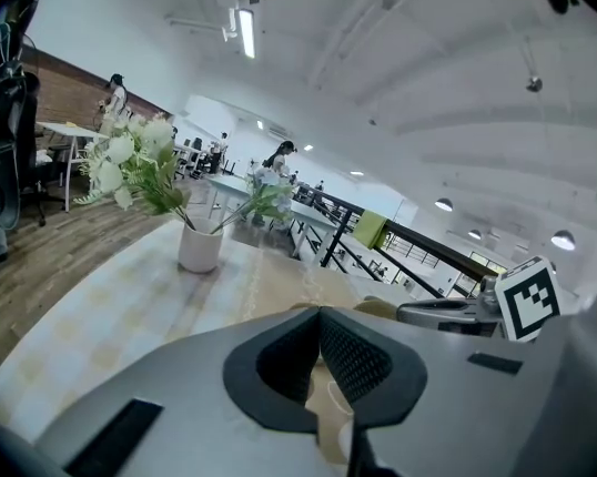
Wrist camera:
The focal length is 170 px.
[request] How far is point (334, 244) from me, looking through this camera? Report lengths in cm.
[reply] 176.7 cm
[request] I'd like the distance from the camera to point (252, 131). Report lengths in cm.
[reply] 433.1 cm
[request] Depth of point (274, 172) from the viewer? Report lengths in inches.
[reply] 14.6 in
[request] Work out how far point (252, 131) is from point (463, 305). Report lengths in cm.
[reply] 551.5 cm
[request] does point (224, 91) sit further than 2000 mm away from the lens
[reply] yes
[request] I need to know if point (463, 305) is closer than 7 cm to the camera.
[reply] no
